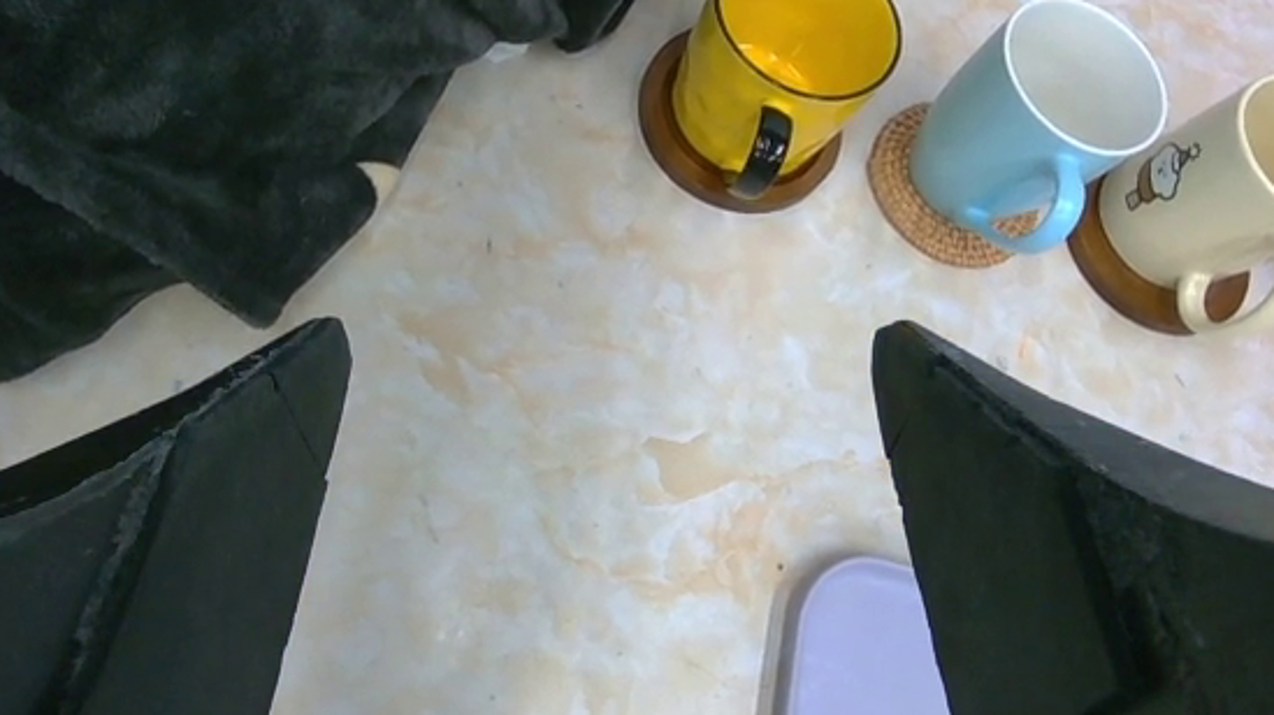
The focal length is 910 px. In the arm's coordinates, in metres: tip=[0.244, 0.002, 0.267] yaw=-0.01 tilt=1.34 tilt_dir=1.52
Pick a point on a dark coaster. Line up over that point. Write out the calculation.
Dark coaster: at (699, 179)
Where the gripper would land: (493, 548)
Offset right in the image ≈ 0.090 m
Offset up in the image ≈ 0.175 m
Image right, in the arm's axes = (cos(yaw), sin(yaw)) = (cos(-0.01), sin(-0.01)) = (1.000, -0.010)
Image up, in the arm's axes = (-sin(yaw), cos(yaw)) = (0.010, 1.000)
Move = offset right * image right + offset up * image up = 0.090 * (1.000, -0.010) + 0.175 * (0.010, 1.000) = (0.092, 0.174) m
Target = tip + move = (0.244, 0.002) + (0.092, 0.174) = (0.336, 0.176) m
Length of the move = sqrt(0.092^2 + 0.174^2) = 0.197 m
Lined up before moving (within 0.02 m)? 0.197 >= 0.02, so no
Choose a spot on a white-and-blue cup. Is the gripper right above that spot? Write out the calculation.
White-and-blue cup: at (1075, 63)
Where the gripper would land: (493, 548)
Offset right in the image ≈ 0.259 m
Offset up in the image ≈ 0.219 m
Image right, in the arm's axes = (cos(yaw), sin(yaw)) = (cos(-0.01), sin(-0.01)) = (1.000, -0.010)
Image up, in the arm's axes = (-sin(yaw), cos(yaw)) = (0.010, 1.000)
Move = offset right * image right + offset up * image up = 0.259 * (1.000, -0.010) + 0.219 * (0.010, 1.000) = (0.261, 0.216) m
Target = tip + move = (0.244, 0.002) + (0.261, 0.216) = (0.505, 0.218) m
Length of the move = sqrt(0.261^2 + 0.216^2) = 0.339 m
Lined up (within 0.02 m)? 0.339 >= 0.02, so no
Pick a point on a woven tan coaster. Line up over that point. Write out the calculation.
Woven tan coaster: at (915, 221)
Where the gripper would land: (493, 548)
Offset right in the image ≈ 0.208 m
Offset up in the image ≈ 0.168 m
Image right, in the arm's axes = (cos(yaw), sin(yaw)) = (cos(-0.01), sin(-0.01)) = (1.000, -0.010)
Image up, in the arm's axes = (-sin(yaw), cos(yaw)) = (0.010, 1.000)
Move = offset right * image right + offset up * image up = 0.208 * (1.000, -0.010) + 0.168 * (0.010, 1.000) = (0.210, 0.166) m
Target = tip + move = (0.244, 0.002) + (0.210, 0.166) = (0.454, 0.168) m
Length of the move = sqrt(0.210^2 + 0.166^2) = 0.268 m
Lined up before moving (within 0.02 m)? 0.268 >= 0.02, so no
